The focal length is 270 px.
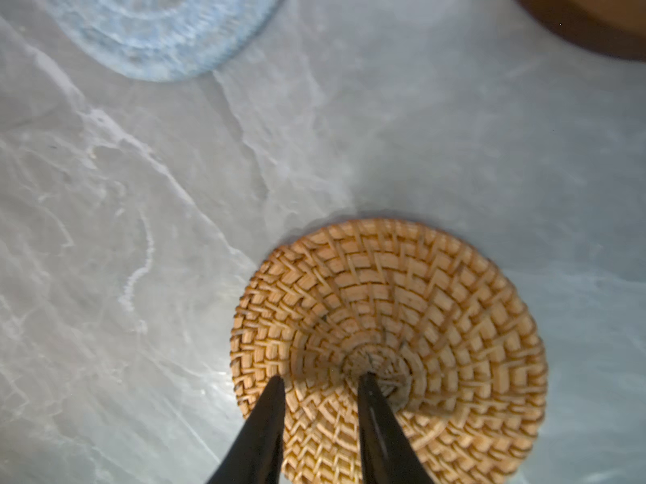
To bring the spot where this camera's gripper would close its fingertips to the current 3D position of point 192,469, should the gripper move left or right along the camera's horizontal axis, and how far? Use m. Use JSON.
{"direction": "left", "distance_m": 0.059}

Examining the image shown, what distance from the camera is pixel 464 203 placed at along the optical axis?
87 mm

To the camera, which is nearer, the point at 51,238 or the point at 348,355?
the point at 348,355

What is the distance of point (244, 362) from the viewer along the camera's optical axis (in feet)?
0.338

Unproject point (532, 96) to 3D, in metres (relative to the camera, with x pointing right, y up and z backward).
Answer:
(0.062, 0.040, -0.079)

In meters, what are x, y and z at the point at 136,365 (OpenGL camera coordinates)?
(-0.083, -0.051, -0.121)

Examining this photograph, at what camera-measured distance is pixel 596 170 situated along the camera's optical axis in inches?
3.15

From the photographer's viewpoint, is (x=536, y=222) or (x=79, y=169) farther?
(x=79, y=169)

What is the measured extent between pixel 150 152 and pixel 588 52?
0.471ft

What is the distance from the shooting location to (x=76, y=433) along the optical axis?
0.442 ft

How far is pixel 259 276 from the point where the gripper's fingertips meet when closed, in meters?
0.044

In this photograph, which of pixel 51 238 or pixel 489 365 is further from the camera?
pixel 51 238

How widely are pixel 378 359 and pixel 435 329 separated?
0.021 metres

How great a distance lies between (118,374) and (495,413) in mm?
152

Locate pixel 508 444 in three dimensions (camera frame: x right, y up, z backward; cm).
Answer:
(5.9, -6.0, -8.8)

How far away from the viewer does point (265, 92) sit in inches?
3.61

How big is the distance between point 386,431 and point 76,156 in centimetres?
14.4

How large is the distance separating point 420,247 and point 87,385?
0.160 m

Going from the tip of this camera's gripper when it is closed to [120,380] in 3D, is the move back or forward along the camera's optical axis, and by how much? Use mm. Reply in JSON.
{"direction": "forward", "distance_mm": 28}

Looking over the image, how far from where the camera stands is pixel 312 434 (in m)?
0.101

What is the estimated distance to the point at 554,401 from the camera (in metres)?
0.093

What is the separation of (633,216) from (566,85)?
0.135ft

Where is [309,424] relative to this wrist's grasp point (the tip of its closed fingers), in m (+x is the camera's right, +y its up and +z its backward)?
(-0.005, -0.013, -0.004)

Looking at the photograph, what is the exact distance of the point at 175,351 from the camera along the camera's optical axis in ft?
0.380

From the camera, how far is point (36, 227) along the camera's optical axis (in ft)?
0.386
